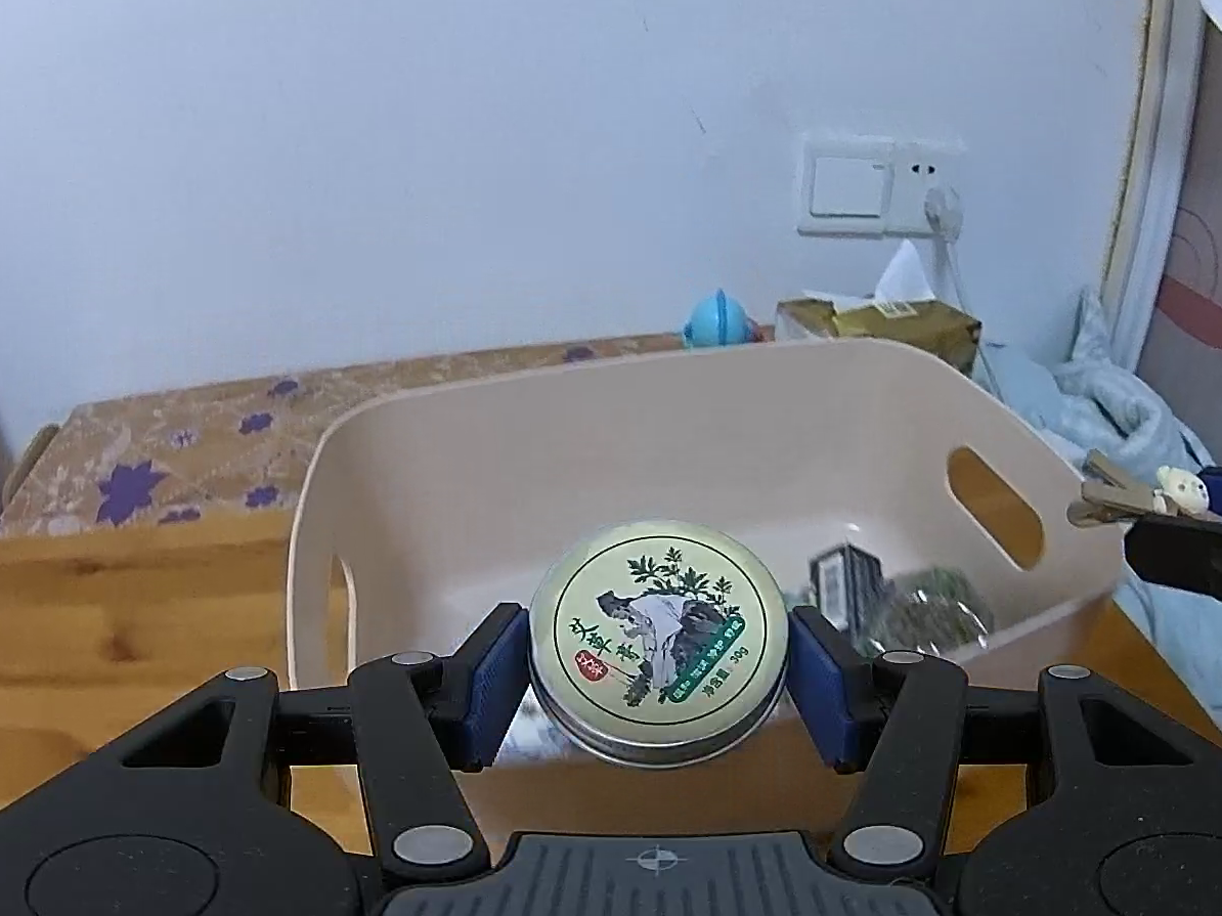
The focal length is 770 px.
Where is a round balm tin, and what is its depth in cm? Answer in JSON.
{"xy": [658, 630], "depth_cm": 13.6}
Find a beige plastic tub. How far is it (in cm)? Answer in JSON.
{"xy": [442, 496], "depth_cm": 35.7}
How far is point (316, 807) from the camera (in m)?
0.27
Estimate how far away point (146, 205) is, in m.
0.49
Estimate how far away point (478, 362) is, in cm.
61.2
